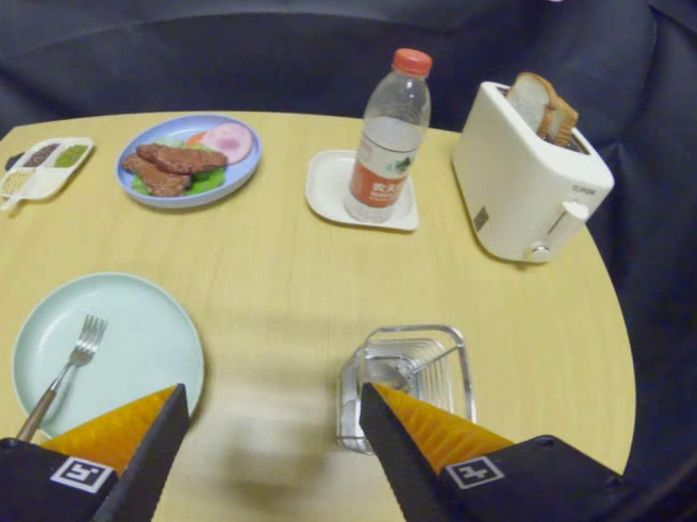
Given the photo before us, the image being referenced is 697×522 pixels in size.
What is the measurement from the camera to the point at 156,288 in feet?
0.936

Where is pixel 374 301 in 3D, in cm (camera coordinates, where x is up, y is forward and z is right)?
(-4.8, 35.3, 2.7)

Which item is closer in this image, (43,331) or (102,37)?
(43,331)

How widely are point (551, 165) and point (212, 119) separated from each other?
0.477 m

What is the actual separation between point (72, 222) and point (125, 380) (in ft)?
0.868

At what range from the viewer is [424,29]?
1.585ft

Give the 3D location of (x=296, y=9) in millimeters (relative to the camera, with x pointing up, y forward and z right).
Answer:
(508, 440, -59)

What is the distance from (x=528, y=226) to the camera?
13.88 inches

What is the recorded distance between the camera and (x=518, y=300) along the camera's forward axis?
0.380m

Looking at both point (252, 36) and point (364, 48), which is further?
point (364, 48)

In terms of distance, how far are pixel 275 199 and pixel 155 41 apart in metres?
0.472

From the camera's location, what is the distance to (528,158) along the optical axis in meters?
0.298

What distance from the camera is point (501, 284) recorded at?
39.0cm

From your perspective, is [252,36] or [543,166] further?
[252,36]

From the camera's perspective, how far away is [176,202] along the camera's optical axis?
0.357 m

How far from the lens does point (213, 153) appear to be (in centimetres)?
42.0

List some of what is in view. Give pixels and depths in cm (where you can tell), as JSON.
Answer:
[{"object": "small divided sauce tray", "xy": [45, 169], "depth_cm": 36.3}, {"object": "water bottle", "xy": [390, 137]}, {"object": "white square coaster", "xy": [330, 185], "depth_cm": 43.8}, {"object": "white toaster", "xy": [527, 185], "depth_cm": 31.4}, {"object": "pale green plate", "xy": [138, 323], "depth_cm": 28.3}, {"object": "wire cutlery holder", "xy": [426, 355]}]

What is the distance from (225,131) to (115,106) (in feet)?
1.220
